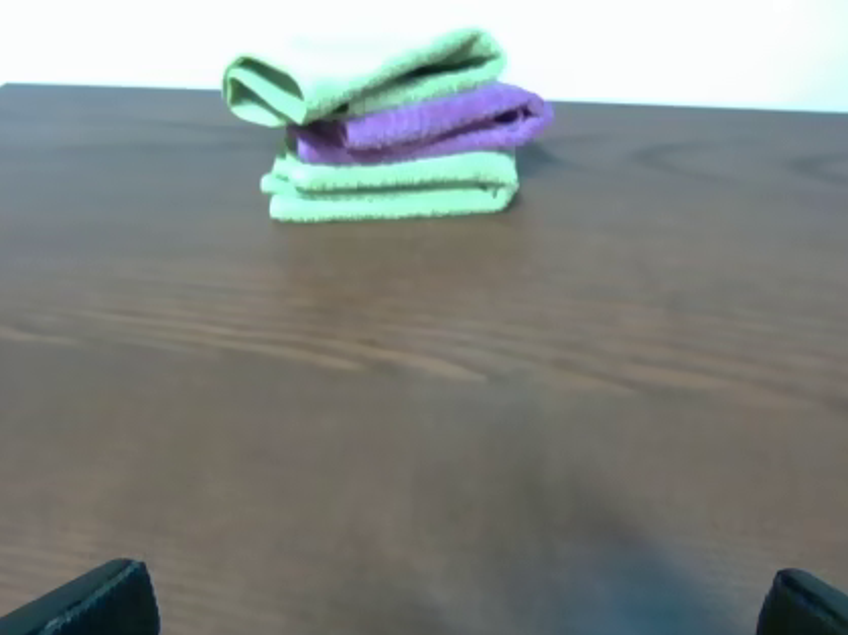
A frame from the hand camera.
How far must the jaws travel forward to reach the level of the purple cloth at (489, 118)? Reply in plain English.
Answer:
That'd be 368 millimetres.
Checking alignment with the purple cloth: does the arm go left or right? Reply in plain English.
Answer:
Right, as far as I can tell.
Wrist camera view: which way, up or down, to aim the gripper at the purple cloth? Reply in plain English.
Answer:
Direction: up.
